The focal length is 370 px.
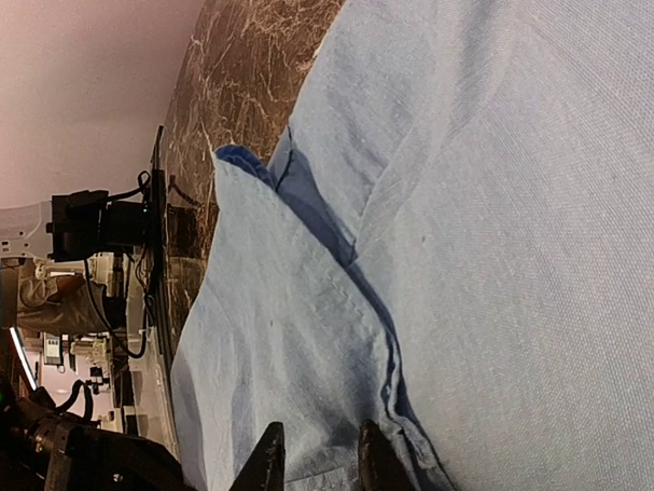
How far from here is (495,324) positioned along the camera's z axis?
0.235ft

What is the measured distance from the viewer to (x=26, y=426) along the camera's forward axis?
0.604 ft

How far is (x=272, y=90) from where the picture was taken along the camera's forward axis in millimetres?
176

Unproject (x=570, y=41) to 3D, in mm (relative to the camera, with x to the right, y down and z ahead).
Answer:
(51, -43, 57)

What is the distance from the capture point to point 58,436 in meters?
0.164

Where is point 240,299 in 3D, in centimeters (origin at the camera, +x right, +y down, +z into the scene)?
(-4.1, 2.6, 17.1)

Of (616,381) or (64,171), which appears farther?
(64,171)

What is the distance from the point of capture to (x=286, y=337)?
0.131 metres

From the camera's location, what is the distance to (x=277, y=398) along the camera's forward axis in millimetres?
134

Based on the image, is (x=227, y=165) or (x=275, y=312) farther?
(x=227, y=165)

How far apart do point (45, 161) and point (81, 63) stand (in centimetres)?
21.0

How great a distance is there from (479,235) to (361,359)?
0.049 metres

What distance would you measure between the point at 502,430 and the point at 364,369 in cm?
4.3

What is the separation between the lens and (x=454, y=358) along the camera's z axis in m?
0.079

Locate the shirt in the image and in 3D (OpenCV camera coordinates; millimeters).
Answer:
(503, 205), at (38, -8, 72)

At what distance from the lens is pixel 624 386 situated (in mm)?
47

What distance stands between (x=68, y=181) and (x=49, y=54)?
0.854 ft

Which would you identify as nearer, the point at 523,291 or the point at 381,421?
the point at 523,291
